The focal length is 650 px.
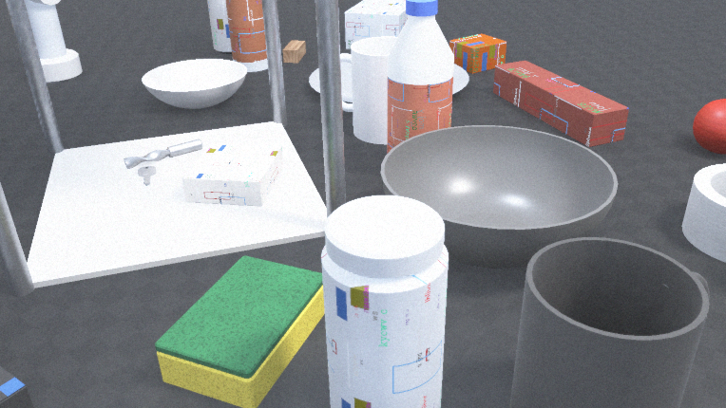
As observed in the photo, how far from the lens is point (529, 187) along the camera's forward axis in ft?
2.028

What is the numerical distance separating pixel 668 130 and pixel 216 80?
0.608m

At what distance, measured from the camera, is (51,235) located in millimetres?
589

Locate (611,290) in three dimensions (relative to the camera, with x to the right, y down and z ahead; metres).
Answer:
(0.151, 0.053, 0.398)

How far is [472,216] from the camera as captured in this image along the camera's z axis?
1.990 ft

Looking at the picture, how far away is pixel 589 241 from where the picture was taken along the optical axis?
38.5cm

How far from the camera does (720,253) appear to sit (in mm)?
542

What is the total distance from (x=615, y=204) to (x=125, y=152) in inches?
21.02

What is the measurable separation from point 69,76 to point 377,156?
555 mm

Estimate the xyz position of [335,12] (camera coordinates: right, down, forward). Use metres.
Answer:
(-0.021, -0.145, 0.490)

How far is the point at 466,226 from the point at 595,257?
0.104 m

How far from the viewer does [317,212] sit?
2.025 ft

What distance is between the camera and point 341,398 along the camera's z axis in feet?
1.201

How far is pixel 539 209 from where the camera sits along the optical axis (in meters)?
0.602

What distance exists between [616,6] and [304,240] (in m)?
1.049

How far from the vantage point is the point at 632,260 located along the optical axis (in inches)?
15.08

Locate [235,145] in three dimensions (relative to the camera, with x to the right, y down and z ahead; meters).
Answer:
(-0.136, -0.062, 0.689)
